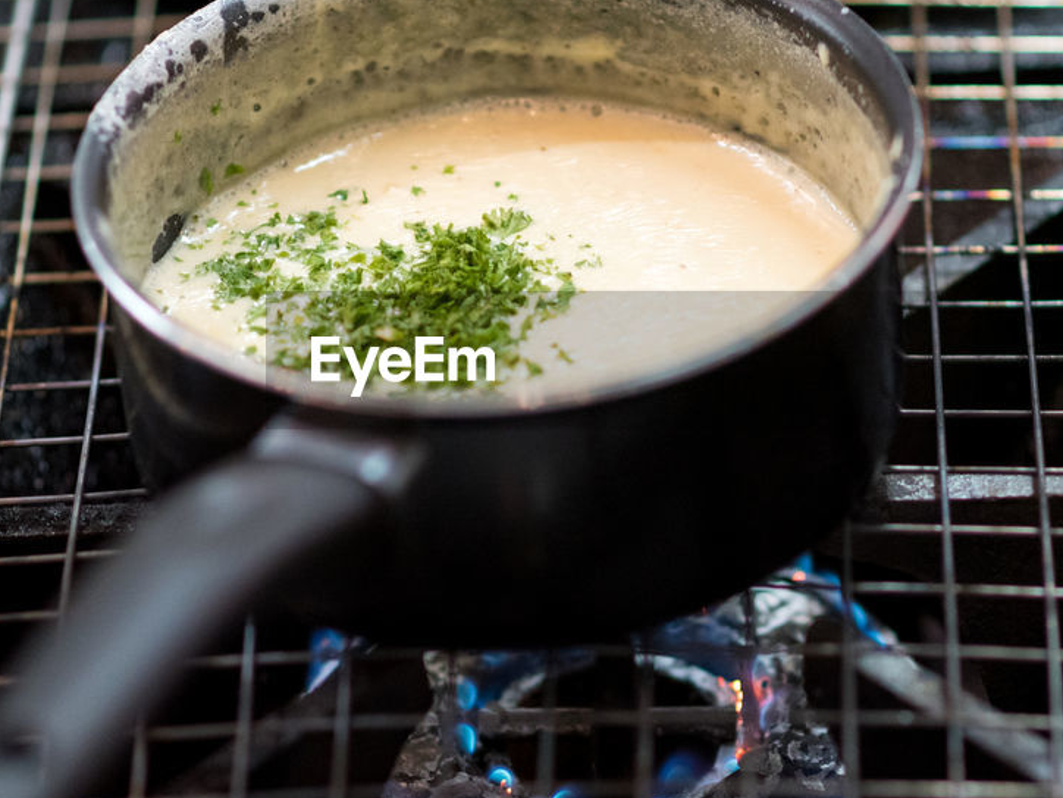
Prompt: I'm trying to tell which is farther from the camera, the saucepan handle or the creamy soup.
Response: The creamy soup.

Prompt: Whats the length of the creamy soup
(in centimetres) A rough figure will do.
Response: About 15 centimeters.

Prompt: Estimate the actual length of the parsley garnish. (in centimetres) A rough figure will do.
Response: About 8 centimeters.

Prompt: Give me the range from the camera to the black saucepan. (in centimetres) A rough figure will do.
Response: About 46 centimeters.

